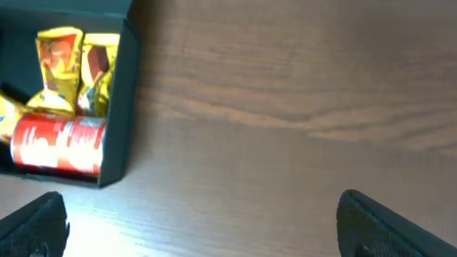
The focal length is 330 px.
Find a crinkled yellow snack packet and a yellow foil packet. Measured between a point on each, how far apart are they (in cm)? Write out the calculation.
Crinkled yellow snack packet: pixel (57, 40), depth ≈ 40.4 cm
Yellow foil packet: pixel (5, 111), depth ≈ 40.6 cm
Offset in the image plane ≈ 10.8 cm
Depth offset = 40.6 − 40.4 = 0.2 cm
Distance = √(offset in the image plane² + depth offset²) = √(10.8² + 0.2²) = 10.8 cm
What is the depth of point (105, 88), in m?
0.41
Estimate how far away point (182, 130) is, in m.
0.41
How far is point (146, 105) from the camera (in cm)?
42.2
